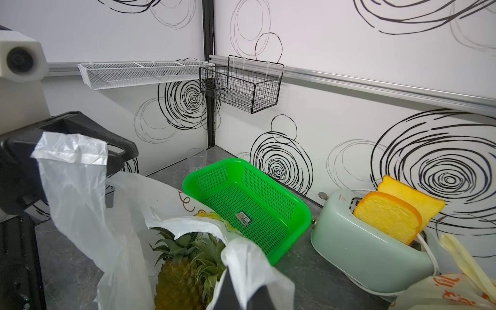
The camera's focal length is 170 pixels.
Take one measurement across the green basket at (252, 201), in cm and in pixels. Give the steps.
Physical span ≈ 37.3 cm
Edges: (207, 166), (296, 240)
Span in pixels = √((296 - 207)² + (240 - 166)²) = 116 px
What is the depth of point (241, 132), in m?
0.88
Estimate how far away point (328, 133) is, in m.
0.61
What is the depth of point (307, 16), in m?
0.53
